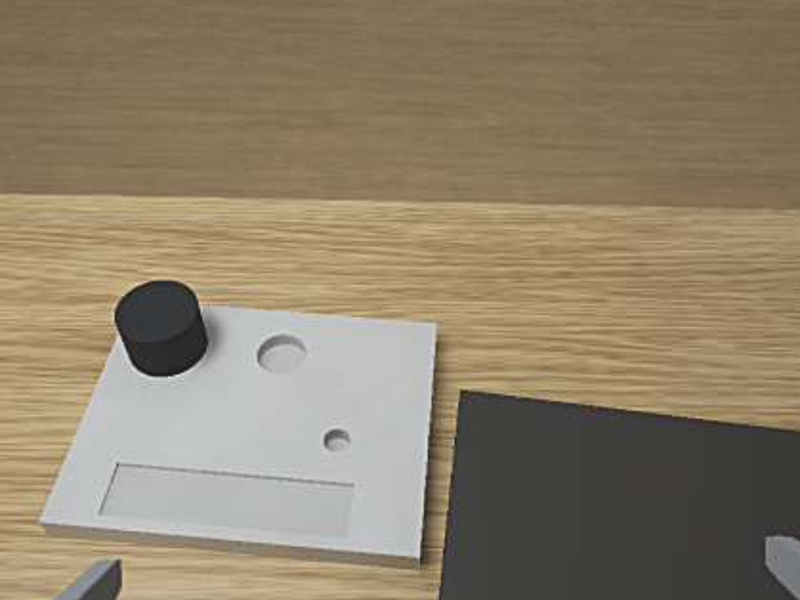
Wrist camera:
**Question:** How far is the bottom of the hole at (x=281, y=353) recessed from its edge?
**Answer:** 9 millimeters.

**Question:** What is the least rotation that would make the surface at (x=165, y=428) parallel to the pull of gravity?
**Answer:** 90°.

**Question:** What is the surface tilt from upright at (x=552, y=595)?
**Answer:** 90°.

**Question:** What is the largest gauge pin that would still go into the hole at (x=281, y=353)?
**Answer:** 27 millimeters.

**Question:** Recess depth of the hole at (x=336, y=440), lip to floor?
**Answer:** 9 millimeters.

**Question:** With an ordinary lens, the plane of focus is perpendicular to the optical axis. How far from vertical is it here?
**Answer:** 48°.

